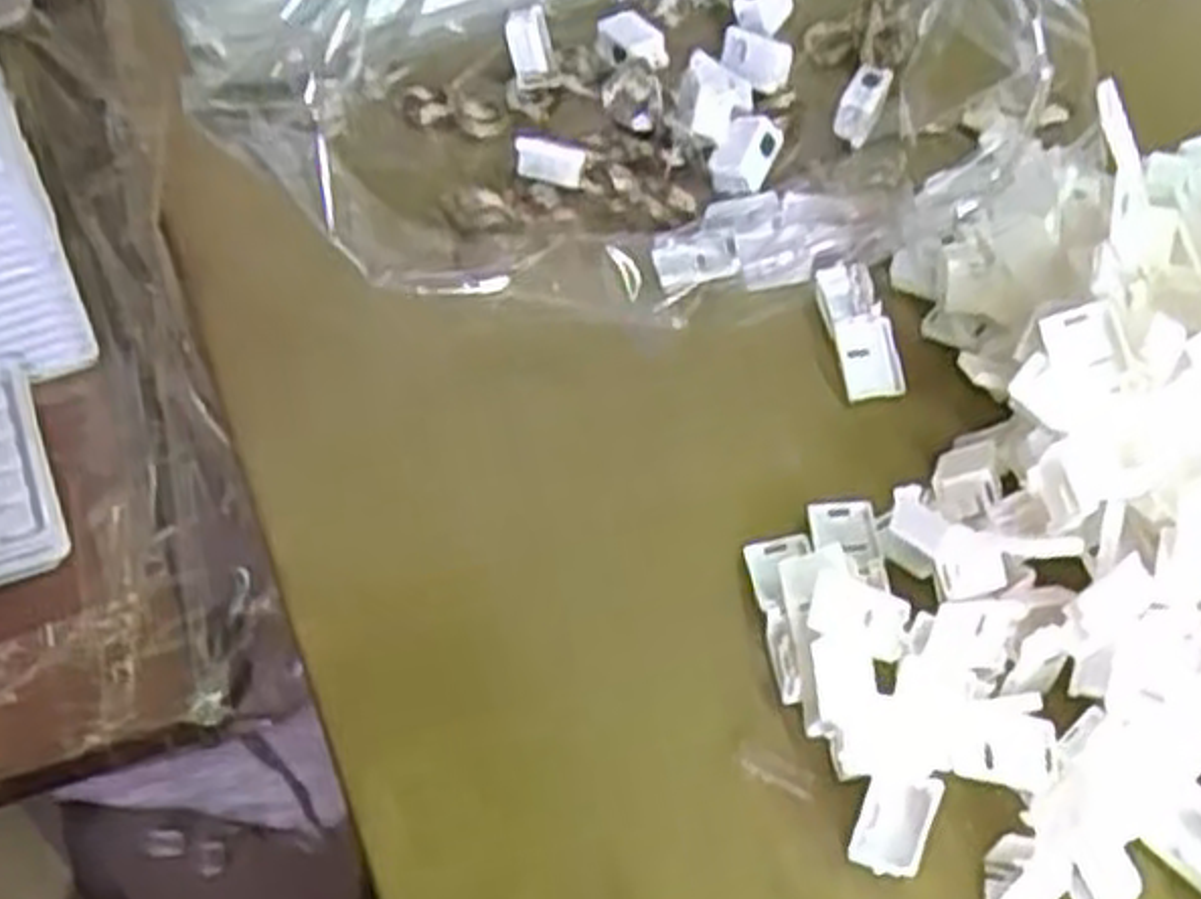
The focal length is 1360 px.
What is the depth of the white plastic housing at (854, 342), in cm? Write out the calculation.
Opposite edges: (838, 262), (882, 401)
True span ≈ 4.9 cm
Span in the image = √((882 − 838)² + (401 − 262)²) = 146 px
Depth = focal length × true span / span in the image = 1360 × 4.9 / 146 = 45.6 cm
